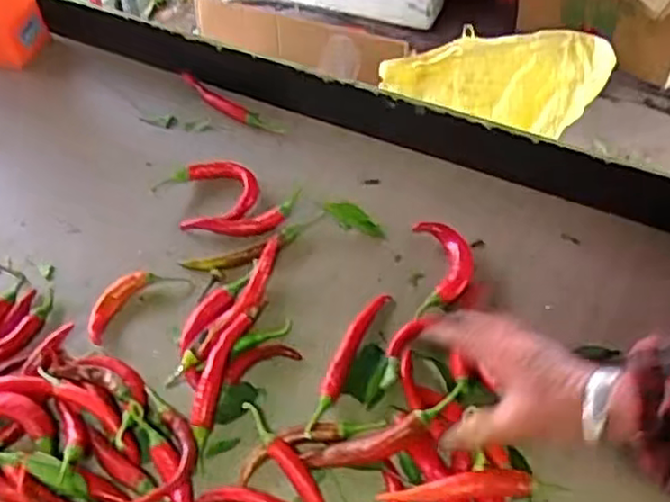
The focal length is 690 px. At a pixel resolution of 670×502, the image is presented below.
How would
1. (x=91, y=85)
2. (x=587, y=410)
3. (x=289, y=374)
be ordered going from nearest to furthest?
(x=587, y=410) → (x=289, y=374) → (x=91, y=85)

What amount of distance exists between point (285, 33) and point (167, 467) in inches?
38.78

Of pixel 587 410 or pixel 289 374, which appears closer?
pixel 587 410

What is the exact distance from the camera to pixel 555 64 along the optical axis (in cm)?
103.6

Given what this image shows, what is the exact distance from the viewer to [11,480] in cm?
51.5

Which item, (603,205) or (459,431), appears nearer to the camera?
(459,431)

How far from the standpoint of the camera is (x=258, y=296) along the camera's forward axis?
0.61 m

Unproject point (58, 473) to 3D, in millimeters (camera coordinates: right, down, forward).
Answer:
(-203, 163, 498)

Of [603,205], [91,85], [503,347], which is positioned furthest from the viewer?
[91,85]

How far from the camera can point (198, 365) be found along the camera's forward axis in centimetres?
57.3

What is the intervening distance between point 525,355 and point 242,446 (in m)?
0.23

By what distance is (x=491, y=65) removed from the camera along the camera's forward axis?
1.05 m

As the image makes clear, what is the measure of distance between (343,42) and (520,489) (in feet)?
3.19

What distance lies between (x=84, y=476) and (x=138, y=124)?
42.1 cm

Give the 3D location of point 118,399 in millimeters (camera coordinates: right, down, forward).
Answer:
(-173, 119, 545)

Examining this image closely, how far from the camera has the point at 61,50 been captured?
34.49 inches

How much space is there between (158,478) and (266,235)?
0.24 meters

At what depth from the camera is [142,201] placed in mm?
714

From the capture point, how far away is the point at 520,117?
103.0 centimetres

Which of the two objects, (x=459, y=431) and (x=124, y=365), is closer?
(x=459, y=431)

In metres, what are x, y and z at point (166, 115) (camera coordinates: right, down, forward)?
(-0.192, -0.154, 0.785)

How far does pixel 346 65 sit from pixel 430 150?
644mm

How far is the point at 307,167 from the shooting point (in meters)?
0.70
